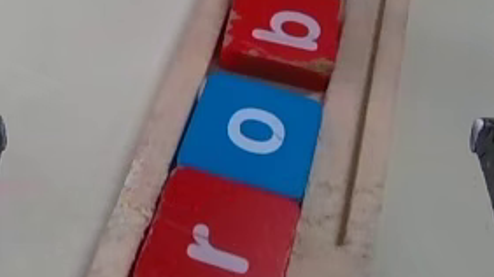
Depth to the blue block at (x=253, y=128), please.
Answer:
16.1 centimeters
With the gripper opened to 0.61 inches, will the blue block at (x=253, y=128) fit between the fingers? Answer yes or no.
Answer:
no
